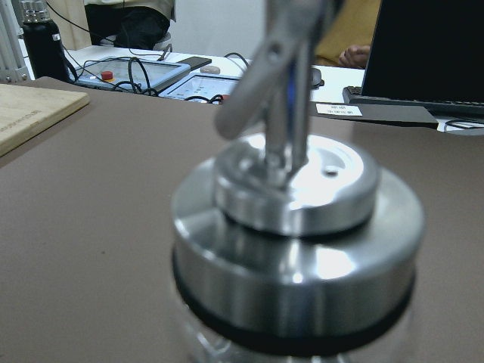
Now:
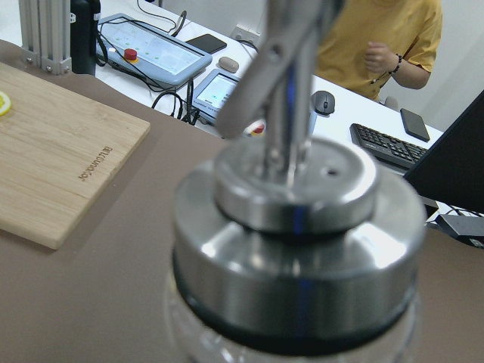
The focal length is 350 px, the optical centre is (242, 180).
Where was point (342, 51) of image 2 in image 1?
[335, 41]
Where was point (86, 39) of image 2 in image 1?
[51, 59]
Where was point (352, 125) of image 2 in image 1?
[344, 88]
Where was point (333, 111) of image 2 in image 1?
[321, 82]
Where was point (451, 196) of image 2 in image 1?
[428, 88]
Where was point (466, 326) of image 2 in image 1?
[458, 199]
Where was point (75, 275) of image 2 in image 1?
out of view
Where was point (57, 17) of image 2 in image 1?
[0, 28]
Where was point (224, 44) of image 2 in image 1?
[209, 60]
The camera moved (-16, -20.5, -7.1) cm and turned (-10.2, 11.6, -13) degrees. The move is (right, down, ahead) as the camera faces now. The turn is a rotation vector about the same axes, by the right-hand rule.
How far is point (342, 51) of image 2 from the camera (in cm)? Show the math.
Same point in image 1: (335, 41)
Lens distortion: small
Corrected for the turn = (335, 41) rotated by (10.2, -11.6, 13) degrees = (304, -11)
Disparity in y = -11 - 51 = -62 px
Pixels from centre = -11 - 180 = -191 px
Depth = (focal length · move down - pixels from centre · move ahead) / disparity = (350 · (-20.5) - (-191) · (-7.1)) / (-62) = (-7175 - 1356.1) / (-62) = -8531.1 / (-62) = 137.6 cm
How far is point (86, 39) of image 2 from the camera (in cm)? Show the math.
Same point in image 1: (51, 59)
Lens distortion: small
Corrected for the turn = (51, 59) rotated by (10.2, -11.6, 13) degrees = (-30, -103)
Disparity in y = -103 - 39 = -142 px
Pixels from centre = -103 - 180 = -283 px
Depth = (focal length · move down - pixels from centre · move ahead) / disparity = (350 · (-20.5) - (-283) · (-7.1)) / (-142) = (-7175 - 2009.3) / (-142) = -9184.3 / (-142) = 64.7 cm
